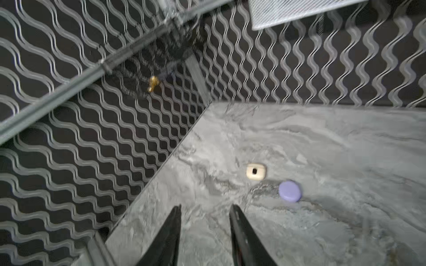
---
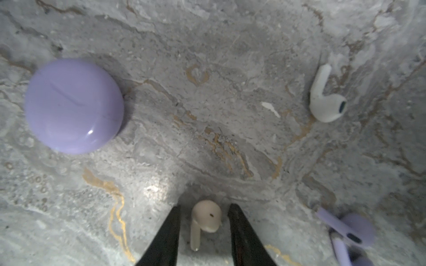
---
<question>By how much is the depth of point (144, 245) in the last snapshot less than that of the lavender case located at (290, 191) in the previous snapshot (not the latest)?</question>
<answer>0.266 metres.</answer>
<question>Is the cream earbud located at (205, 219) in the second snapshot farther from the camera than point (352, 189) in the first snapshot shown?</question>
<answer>Nope.</answer>
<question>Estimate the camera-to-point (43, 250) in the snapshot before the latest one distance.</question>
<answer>About 0.424 metres.</answer>
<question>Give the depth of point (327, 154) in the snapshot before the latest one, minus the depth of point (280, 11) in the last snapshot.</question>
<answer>0.316 metres.</answer>
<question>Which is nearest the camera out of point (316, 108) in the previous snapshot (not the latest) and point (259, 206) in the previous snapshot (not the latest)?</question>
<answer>Point (259, 206) in the previous snapshot (not the latest).</answer>
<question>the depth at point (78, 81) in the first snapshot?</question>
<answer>About 0.418 metres.</answer>
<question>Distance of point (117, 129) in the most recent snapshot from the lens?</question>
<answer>About 0.088 metres.</answer>
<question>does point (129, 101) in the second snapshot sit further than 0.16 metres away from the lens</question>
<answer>Nope.</answer>
